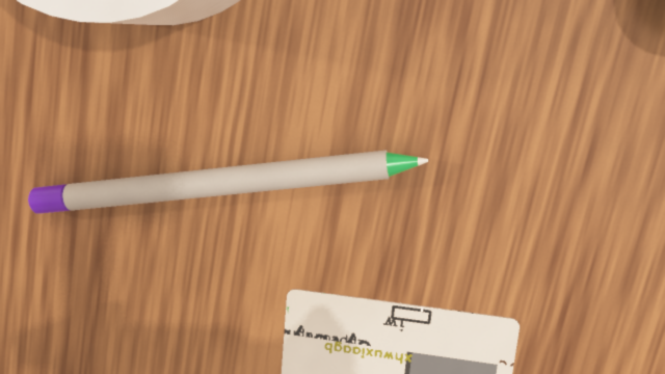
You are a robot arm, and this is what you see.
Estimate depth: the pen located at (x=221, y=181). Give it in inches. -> Close to 9.5 in.
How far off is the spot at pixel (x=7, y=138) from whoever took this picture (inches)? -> Close to 10.2 in.
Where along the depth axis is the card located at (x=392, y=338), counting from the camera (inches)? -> Roughly 10.0 in from the viewpoint.
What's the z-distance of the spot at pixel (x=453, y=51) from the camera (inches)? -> Around 9.0 in.
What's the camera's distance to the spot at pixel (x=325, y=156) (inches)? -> The camera is 9.6 in from the spot at pixel (x=325, y=156).
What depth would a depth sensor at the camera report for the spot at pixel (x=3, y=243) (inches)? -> 10.6 in, roughly.
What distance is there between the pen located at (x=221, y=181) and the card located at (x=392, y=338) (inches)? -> Looks like 3.4 in.
